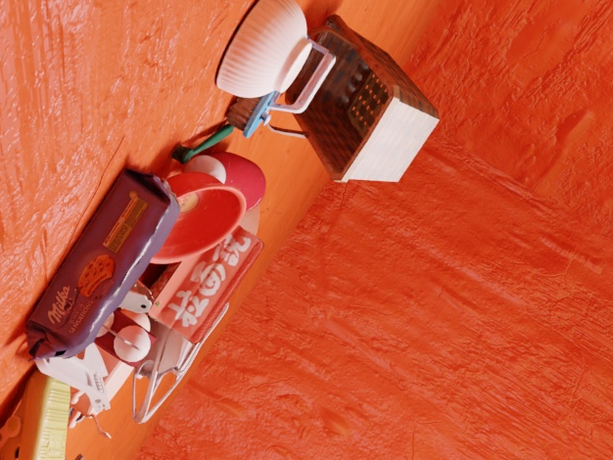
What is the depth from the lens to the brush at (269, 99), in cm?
105.8
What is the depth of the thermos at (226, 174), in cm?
109.7
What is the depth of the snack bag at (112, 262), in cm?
85.1
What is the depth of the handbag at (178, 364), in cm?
135.4
